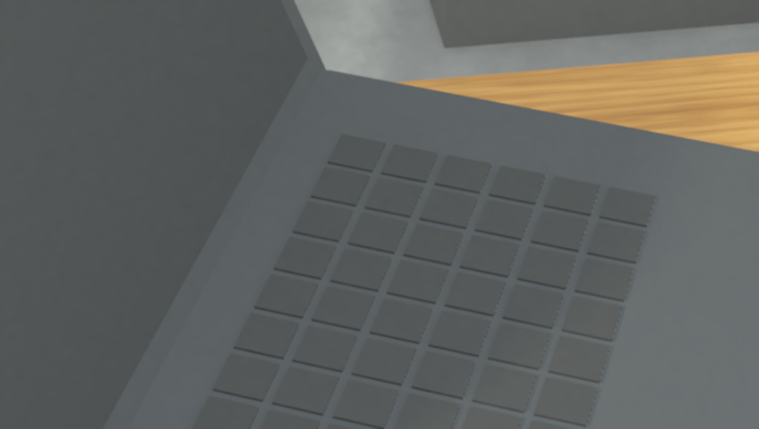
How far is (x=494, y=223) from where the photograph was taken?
666 mm

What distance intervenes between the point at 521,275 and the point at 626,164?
7.0 cm

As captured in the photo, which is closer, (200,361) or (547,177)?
(200,361)

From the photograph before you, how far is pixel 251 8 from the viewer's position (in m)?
0.690

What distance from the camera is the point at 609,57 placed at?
226.9 cm

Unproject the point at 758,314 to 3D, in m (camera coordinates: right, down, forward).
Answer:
(0.120, 0.032, 0.637)

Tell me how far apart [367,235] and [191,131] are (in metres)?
0.067

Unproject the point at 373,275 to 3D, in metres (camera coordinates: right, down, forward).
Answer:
(-0.002, 0.020, 0.646)

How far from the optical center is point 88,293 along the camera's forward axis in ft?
1.917

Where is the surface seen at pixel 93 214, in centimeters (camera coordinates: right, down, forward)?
(-8.4, 0.0, 59.1)

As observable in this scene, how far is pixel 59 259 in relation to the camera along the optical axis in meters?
0.574

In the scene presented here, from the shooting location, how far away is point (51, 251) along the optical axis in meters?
0.571

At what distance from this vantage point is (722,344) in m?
0.626

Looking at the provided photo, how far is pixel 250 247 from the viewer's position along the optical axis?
0.657 metres

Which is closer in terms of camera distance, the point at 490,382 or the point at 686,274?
the point at 490,382

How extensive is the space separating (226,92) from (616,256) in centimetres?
13.9

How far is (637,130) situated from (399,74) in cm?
153.8

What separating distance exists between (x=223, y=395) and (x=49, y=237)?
76mm

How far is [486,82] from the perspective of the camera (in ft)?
2.451

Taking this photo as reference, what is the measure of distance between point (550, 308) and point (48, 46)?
0.178 metres
